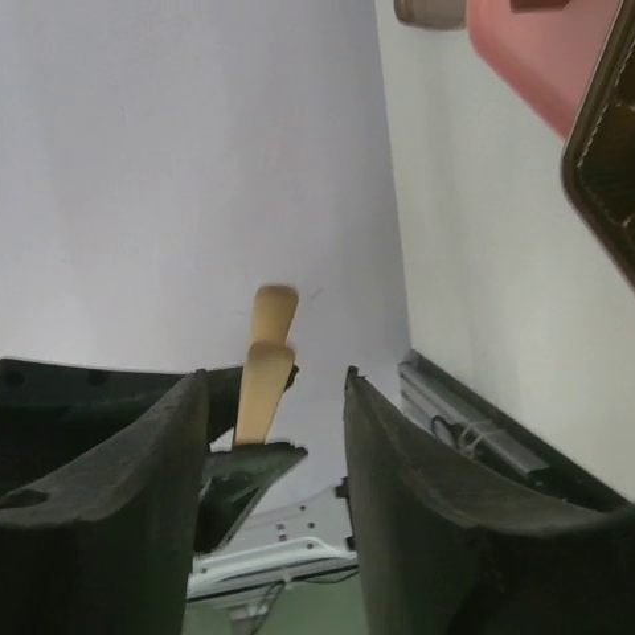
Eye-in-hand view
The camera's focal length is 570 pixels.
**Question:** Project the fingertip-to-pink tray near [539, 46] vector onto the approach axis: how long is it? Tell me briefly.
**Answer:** That'd be 291mm.

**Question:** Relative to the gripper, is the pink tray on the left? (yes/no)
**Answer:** No.

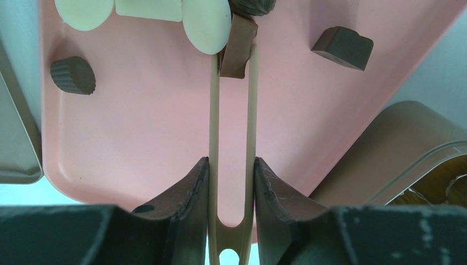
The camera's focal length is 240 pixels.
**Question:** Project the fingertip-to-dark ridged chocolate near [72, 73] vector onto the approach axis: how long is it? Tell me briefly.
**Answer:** That'd be 41mm.

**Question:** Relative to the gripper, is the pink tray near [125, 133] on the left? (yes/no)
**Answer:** Yes.

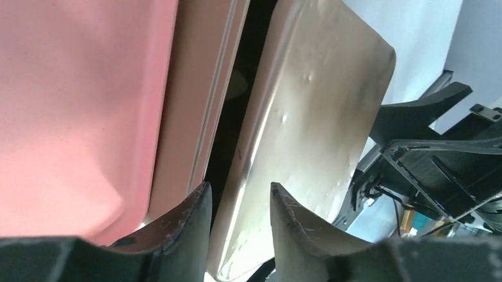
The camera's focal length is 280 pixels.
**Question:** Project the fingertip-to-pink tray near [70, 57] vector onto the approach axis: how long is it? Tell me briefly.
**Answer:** That'd be 40mm.

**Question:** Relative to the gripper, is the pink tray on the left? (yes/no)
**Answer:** Yes.

